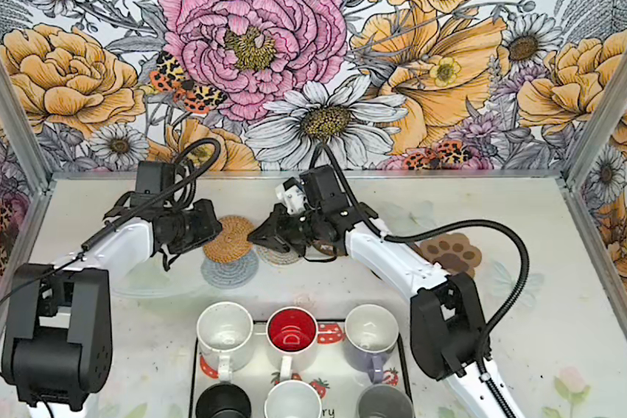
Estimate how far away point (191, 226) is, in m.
0.91
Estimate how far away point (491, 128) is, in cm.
120.4
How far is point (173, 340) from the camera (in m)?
0.98
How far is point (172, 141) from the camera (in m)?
1.23
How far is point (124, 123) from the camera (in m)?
1.19
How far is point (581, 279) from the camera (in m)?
1.09
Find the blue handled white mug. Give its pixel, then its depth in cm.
(292, 409), 85.9 cm
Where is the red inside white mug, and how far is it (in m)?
(292, 332), 0.965 m
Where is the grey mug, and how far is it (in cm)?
(386, 413), 85.1 cm
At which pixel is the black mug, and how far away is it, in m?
(223, 416), 0.875 m
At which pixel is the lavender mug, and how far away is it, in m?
(370, 334), 0.969 m
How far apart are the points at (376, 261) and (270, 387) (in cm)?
24.1
